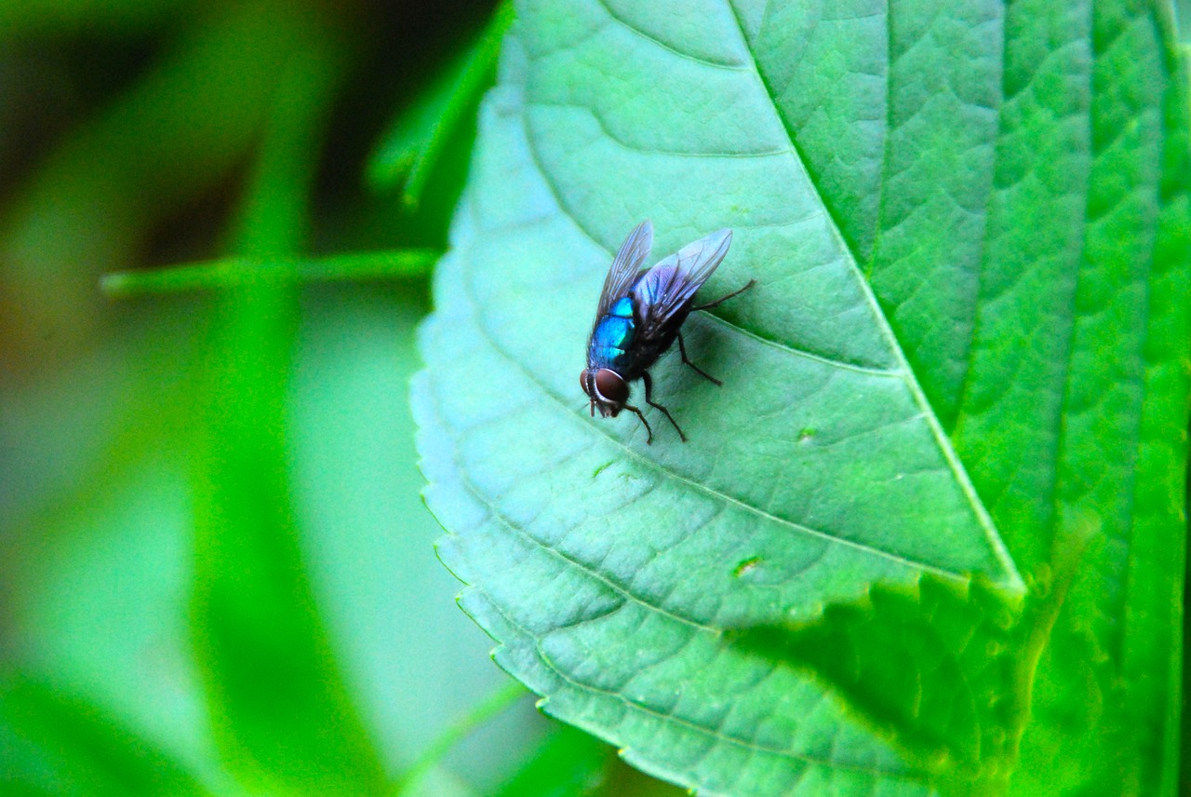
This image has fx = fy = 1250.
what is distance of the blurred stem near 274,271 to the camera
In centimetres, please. 8.0 centimetres
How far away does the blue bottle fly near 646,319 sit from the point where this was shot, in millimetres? 65 millimetres
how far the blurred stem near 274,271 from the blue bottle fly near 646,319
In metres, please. 0.028 metres
